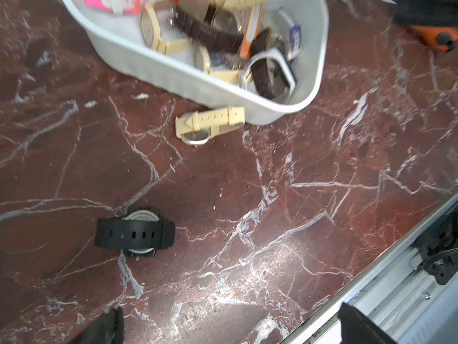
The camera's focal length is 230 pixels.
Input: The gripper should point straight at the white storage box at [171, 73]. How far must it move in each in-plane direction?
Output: 0.053 meters to the left, then 0.084 meters up
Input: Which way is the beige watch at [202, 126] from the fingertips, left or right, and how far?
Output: 0.027 meters to the left
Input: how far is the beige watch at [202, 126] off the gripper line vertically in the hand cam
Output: 0.039 meters up
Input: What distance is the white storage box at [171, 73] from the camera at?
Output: 0.204 meters
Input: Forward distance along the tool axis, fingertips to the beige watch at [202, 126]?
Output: 0.166 meters
